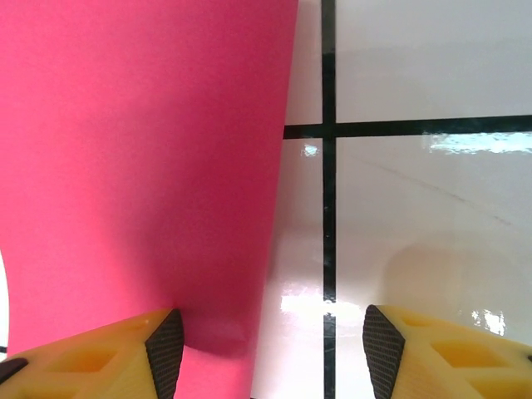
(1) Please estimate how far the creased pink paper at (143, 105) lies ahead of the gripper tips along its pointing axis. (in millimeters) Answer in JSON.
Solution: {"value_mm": 20}
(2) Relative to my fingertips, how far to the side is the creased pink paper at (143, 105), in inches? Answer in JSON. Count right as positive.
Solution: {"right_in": -1.3}
